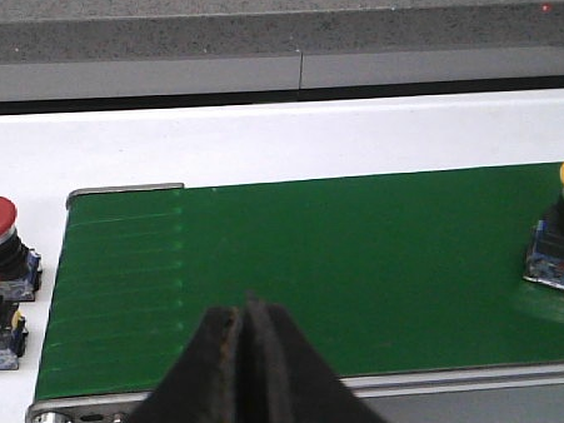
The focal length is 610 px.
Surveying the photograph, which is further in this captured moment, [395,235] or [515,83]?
[515,83]

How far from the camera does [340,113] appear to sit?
1.931ft

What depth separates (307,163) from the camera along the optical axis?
0.538 m

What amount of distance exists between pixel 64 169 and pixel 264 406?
47.5cm

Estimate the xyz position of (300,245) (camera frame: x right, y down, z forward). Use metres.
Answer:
(0.011, 0.021, 0.381)

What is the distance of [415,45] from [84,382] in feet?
1.367

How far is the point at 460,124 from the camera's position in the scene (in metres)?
0.579

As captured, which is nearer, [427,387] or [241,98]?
[427,387]

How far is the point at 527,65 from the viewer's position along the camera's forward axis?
609 millimetres

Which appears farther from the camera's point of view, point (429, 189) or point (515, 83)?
point (515, 83)

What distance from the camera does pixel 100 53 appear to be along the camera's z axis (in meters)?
0.545

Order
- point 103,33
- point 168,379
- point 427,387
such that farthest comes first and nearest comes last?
point 103,33, point 427,387, point 168,379

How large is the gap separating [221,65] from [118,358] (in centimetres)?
32.8

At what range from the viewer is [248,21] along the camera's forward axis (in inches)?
20.98

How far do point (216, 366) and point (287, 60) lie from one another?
0.507 meters

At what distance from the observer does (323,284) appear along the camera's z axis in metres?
0.360

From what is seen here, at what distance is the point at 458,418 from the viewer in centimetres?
37.2

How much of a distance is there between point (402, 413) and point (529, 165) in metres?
0.195

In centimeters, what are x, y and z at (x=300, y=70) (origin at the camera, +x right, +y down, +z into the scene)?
(1.8, -13.3, 58.2)

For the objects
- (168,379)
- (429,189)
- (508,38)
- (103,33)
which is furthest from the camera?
(508,38)

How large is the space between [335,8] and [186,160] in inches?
7.28

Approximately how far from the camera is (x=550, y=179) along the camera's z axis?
1.399ft

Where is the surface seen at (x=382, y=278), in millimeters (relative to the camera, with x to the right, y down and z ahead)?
(58, 39, 364)
